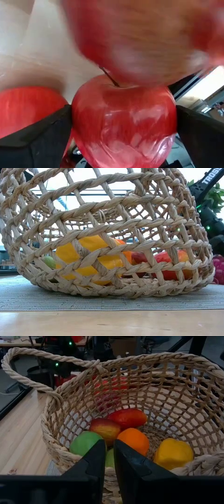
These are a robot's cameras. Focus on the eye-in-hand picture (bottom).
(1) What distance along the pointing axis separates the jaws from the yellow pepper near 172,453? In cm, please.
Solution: approximately 15.7 centimeters
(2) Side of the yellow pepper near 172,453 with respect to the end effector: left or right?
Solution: right
